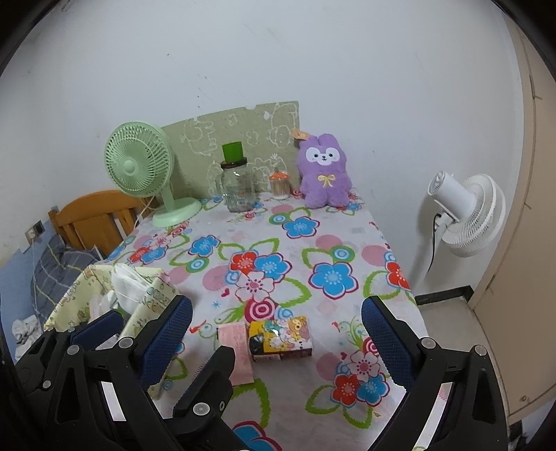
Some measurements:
Q: How far from the camera would you say the purple plush rabbit at 325,173 is?
A: 52.0 cm
Q: Could a parallel gripper set to 20 cm close around the purple plush rabbit at 325,173?
A: Yes
Q: Give me the range from the camera to the pale yellow fabric basket at 153,298.
A: 21.8 cm
Q: Given the folded white cloth at 129,284 and the green desk fan at 146,173, return the one closer to the camera.
A: The folded white cloth
Q: How far does the small cartoon box at 280,338 lie from the point of view of this shot?
A: 23.5 cm
